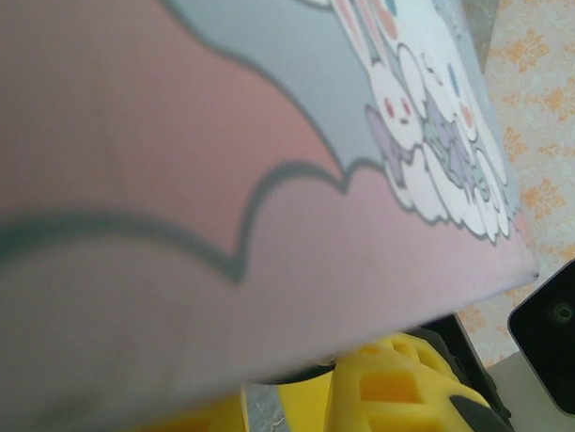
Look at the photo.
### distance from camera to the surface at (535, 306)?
140 mm

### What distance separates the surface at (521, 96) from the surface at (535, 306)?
536 mm

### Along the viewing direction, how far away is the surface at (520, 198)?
565 mm

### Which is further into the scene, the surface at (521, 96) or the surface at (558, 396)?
the surface at (521, 96)

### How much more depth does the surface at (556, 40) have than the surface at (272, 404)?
275 mm

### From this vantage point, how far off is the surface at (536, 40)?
543 mm

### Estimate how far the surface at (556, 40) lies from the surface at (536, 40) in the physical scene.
24 mm

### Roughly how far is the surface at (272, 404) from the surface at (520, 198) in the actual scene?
505 mm

